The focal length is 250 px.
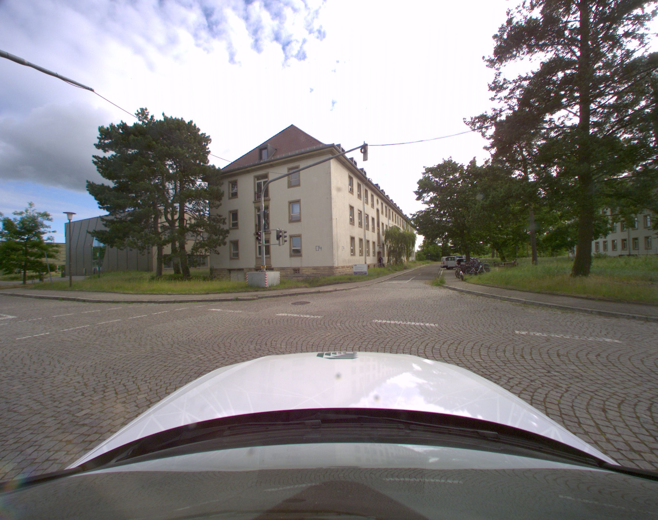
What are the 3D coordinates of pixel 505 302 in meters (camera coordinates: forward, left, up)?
(8.75, -6.10, -1.53)

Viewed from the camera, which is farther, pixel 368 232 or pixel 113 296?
pixel 368 232

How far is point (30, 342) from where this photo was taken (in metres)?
5.38

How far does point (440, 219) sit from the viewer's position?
28658 millimetres

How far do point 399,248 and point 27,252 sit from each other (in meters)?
42.2

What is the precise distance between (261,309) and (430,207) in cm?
2852

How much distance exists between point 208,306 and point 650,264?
27364 mm

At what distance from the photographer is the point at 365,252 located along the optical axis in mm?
31940

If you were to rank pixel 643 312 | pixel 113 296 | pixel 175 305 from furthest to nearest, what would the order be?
pixel 113 296 > pixel 175 305 > pixel 643 312

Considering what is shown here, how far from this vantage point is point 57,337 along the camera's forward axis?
5.73m

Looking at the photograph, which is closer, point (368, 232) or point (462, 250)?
point (462, 250)

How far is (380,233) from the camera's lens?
129ft

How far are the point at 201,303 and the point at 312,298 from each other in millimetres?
5131

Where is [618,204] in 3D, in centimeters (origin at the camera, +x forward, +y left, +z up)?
(1185, -1370, 257)

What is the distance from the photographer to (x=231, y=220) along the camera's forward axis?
28815mm

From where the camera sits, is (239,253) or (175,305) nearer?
(175,305)

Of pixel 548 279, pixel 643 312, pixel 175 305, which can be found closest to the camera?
pixel 643 312

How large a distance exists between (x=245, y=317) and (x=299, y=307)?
6.28ft

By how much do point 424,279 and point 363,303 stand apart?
11833 mm

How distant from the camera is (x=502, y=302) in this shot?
28.7 feet

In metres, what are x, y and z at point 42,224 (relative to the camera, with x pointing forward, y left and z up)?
(23.72, 28.03, 3.24)

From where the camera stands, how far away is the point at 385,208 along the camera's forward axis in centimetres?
4334

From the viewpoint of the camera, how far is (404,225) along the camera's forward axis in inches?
2494
